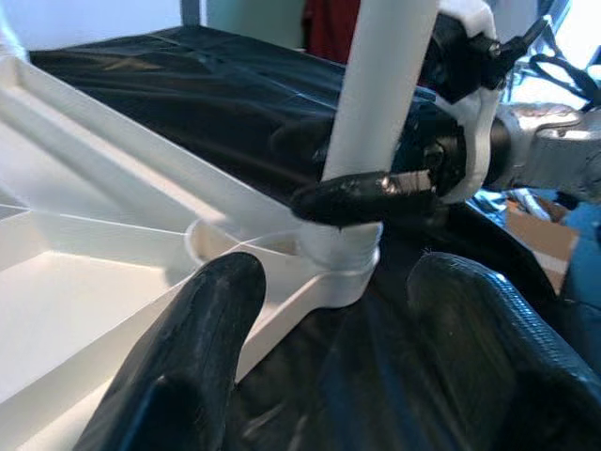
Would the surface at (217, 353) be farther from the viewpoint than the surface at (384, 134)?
no

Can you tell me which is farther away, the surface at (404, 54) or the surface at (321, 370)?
the surface at (321, 370)

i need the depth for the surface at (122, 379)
roughly 2.4 in

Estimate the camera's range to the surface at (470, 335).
roughly 2.9 in

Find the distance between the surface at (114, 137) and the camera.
roughly 12.8 in

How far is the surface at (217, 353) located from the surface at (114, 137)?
roughly 12.4 in

